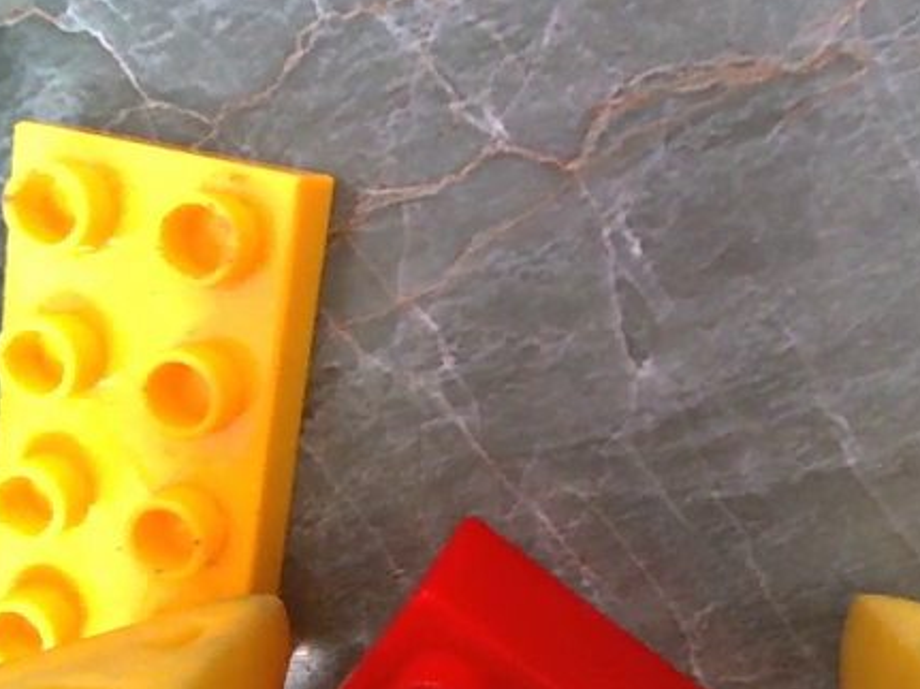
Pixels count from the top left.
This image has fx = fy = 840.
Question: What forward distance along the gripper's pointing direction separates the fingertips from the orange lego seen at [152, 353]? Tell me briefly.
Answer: Roughly 9 mm ahead of the tips.

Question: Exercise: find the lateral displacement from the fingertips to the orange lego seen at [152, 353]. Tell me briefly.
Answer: Something like 44 mm left.

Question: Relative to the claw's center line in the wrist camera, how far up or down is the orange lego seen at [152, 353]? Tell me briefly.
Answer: 31 mm up in the tool frame.

